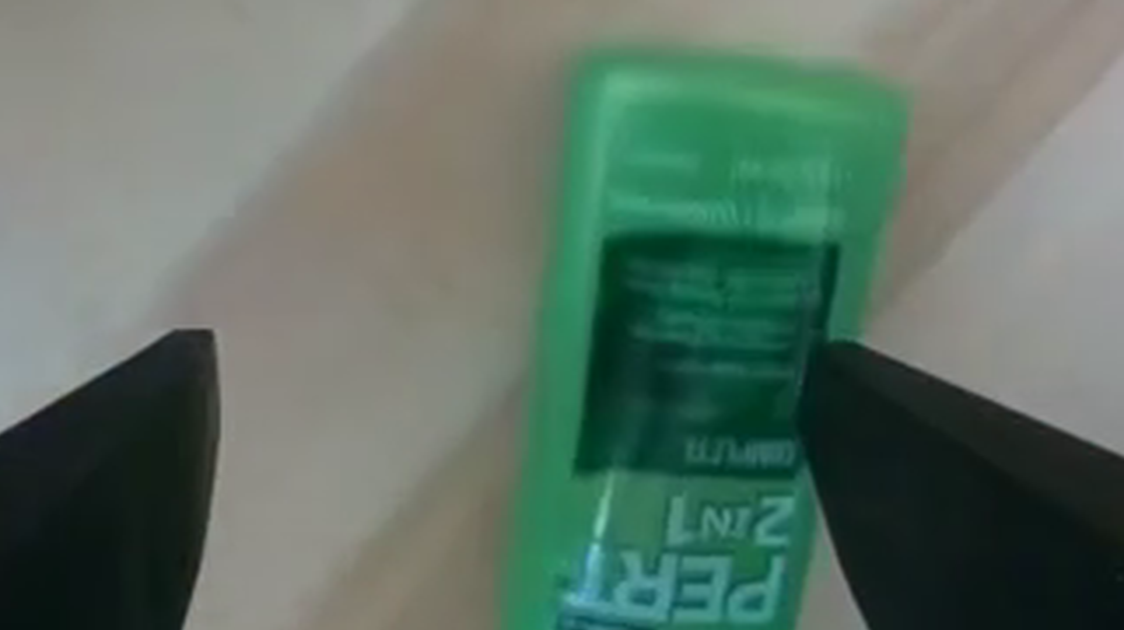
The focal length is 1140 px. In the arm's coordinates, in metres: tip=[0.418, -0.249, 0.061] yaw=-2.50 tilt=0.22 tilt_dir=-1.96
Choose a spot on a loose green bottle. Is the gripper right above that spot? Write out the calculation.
Loose green bottle: pixel (681, 379)
Going straight down, the gripper lands at: (429, 260)
Error right in the image ~ 0.023 m
Error up in the image ~ -0.007 m
Image right, in the arm's axes = (cos(yaw), sin(yaw)) = (cos(-2.50), sin(-2.50)) = (-0.801, -0.598)
Image up, in the arm's axes = (-sin(yaw), cos(yaw)) = (0.598, -0.801)
Move = error right * image right + error up * image up = 0.023 * (-0.801, -0.598) + (-0.007) * (0.598, -0.801) = (-0.023, -0.008) m
New position = tip + move = (0.418, -0.249) + (-0.023, -0.008) = (0.395, -0.257) m
Distance to move = sqrt((-0.023)**2 + (-0.008)**2) = 0.024 m
Lined up (within 0.02 m)? 0.024 >= 0.02, so no
